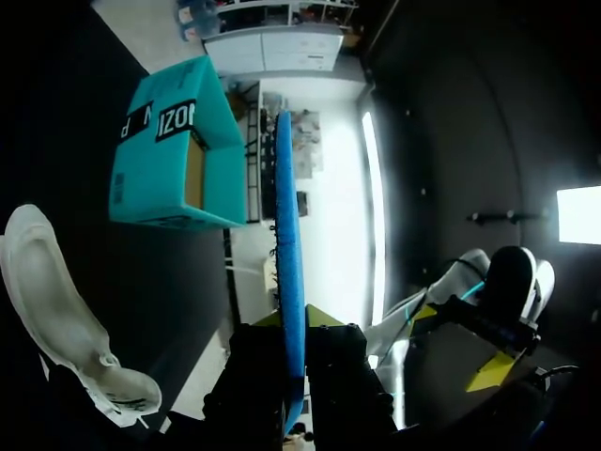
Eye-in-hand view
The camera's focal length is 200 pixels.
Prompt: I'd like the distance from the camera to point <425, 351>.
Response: ~246.6 cm

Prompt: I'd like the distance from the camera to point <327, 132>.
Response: ~318.4 cm

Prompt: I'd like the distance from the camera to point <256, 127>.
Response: ~271.0 cm

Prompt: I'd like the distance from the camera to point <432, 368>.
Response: ~218.1 cm

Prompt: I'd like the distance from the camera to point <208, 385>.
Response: ~159.2 cm

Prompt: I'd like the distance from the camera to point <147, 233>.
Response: ~31.0 cm

